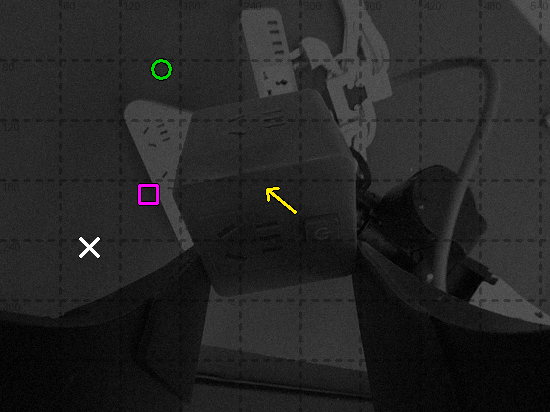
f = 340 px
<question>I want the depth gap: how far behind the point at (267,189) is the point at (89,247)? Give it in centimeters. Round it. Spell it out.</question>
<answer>Twenty-one centimetres.</answer>
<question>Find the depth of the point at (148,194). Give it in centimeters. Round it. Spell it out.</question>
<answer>Thirty-three centimetres.</answer>
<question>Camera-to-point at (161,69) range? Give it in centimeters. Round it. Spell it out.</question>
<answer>Thirty-four centimetres.</answer>
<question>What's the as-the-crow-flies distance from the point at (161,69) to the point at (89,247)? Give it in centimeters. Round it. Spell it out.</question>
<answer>Nineteen centimetres.</answer>
